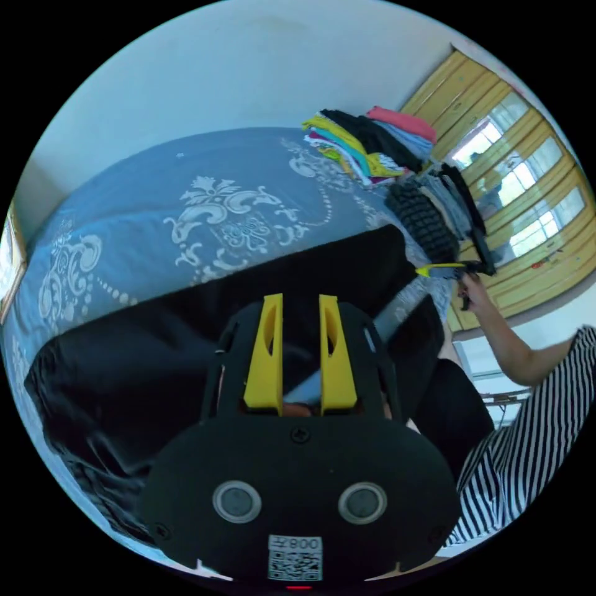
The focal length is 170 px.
(1) hey which is further back, the spot at [308, 154] or the spot at [225, 316]
Solution: spot at [308, 154]
(2) Is the spot at [382, 267] located more distant from the camera compared to the spot at [247, 300]?
Solution: Yes.
(3) What depth does the camera see the spot at [306, 357] at in m?
Solution: 0.272
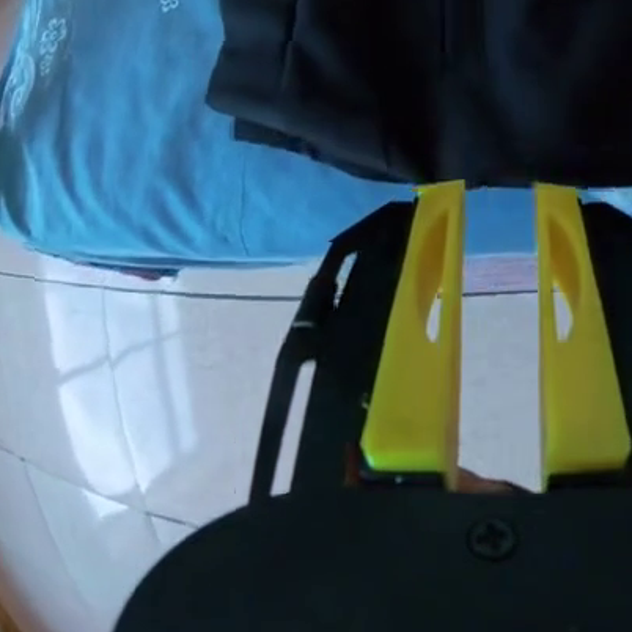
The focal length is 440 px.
(4) hey which is further back, the spot at [318, 102] or the spot at [167, 356]
Solution: spot at [167, 356]
(5) Is the spot at [615, 90] located more distant from the camera compared to the spot at [113, 140]?
Solution: No.
(6) What depth does the camera see the spot at [198, 385] at in m?
Solution: 1.404
